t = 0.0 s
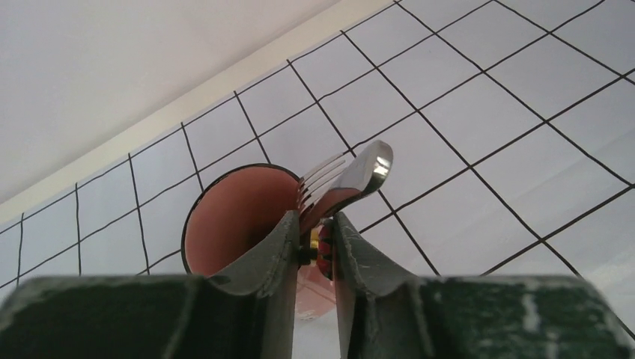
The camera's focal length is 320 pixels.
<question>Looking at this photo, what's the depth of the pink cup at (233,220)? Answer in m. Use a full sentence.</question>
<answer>The depth at the pink cup at (233,220) is 0.23 meters.</answer>
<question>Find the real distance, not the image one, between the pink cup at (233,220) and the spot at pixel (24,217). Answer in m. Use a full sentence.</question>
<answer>The spot at pixel (24,217) lies at a distance from the pink cup at (233,220) of about 0.38 meters.</answer>
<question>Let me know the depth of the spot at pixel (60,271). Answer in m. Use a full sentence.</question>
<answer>The estimated depth of the spot at pixel (60,271) from the camera is 0.37 meters.</answer>
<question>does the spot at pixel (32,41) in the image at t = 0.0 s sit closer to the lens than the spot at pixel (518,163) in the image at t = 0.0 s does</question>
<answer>No</answer>
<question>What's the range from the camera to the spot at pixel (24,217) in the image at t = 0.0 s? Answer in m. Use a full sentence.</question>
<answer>The z-distance from the camera to the spot at pixel (24,217) in the image at t = 0.0 s is 0.42 meters.</answer>
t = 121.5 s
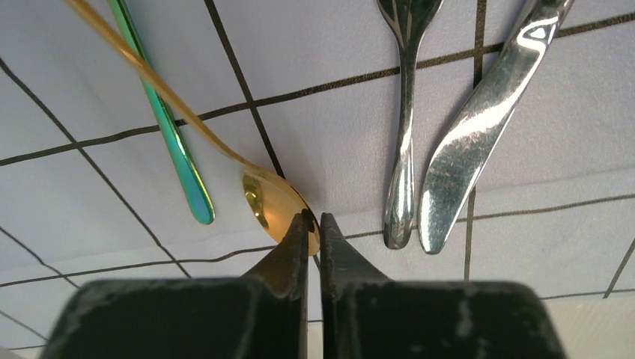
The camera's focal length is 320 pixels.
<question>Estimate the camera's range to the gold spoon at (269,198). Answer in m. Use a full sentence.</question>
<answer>In this image, the depth of the gold spoon at (269,198) is roughly 0.15 meters.</answer>
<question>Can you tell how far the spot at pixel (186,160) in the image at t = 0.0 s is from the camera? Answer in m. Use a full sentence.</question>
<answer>The depth at the spot at pixel (186,160) in the image at t = 0.0 s is 0.39 meters.</answer>
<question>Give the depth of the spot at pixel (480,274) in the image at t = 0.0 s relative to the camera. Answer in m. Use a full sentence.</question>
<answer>The image puts the spot at pixel (480,274) in the image at t = 0.0 s at a depth of 0.25 meters.</answer>
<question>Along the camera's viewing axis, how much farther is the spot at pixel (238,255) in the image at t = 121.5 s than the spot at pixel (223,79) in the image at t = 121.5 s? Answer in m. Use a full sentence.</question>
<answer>The camera's distance to the spot at pixel (238,255) in the image at t = 121.5 s is greater than its distance to the spot at pixel (223,79) in the image at t = 121.5 s by 0.07 meters.</answer>
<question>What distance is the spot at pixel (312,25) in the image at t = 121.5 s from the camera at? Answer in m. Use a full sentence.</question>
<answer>From where the picture was taken, the spot at pixel (312,25) in the image at t = 121.5 s is about 0.10 meters away.</answer>
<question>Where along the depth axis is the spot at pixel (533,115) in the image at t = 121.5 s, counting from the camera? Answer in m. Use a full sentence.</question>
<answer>The spot at pixel (533,115) in the image at t = 121.5 s sits 0.12 meters from the camera.</answer>
